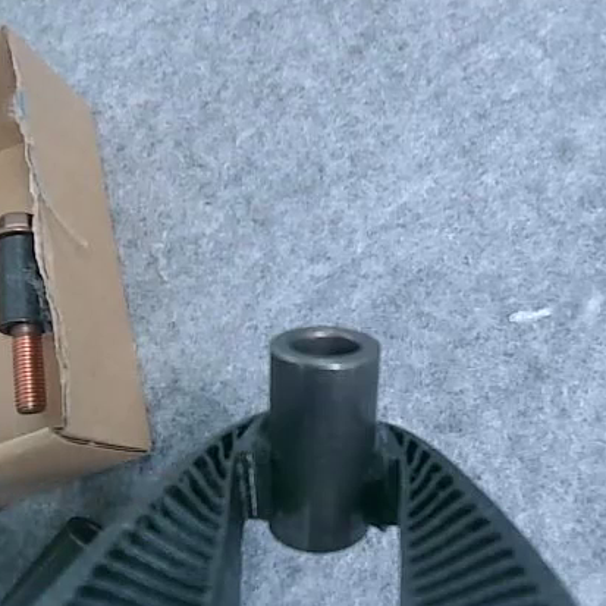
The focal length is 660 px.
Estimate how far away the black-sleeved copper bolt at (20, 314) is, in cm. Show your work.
Real span: about 7.5 cm
Endpoints: (12, 213), (29, 413)
Apparent span = sqrt((29 - 12)^2 + (413 - 213)^2) = 201 px
Depth = focal length * real span / apparent span = 660 * 7.5 / 201 = 24.6 cm
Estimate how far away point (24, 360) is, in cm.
23.6
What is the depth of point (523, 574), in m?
0.088
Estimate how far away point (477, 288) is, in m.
0.218
